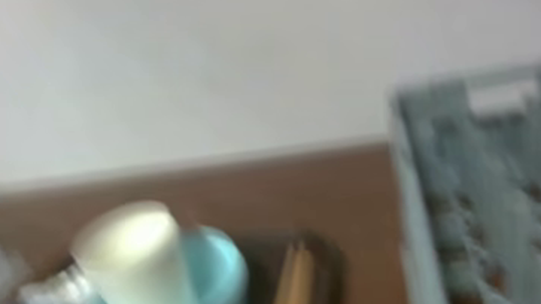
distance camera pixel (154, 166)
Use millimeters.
702
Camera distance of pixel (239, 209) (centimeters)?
54.3
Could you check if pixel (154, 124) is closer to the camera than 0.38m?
no
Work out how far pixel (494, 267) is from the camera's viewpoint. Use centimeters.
35.3
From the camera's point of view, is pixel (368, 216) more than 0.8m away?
no
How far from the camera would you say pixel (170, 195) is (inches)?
24.3
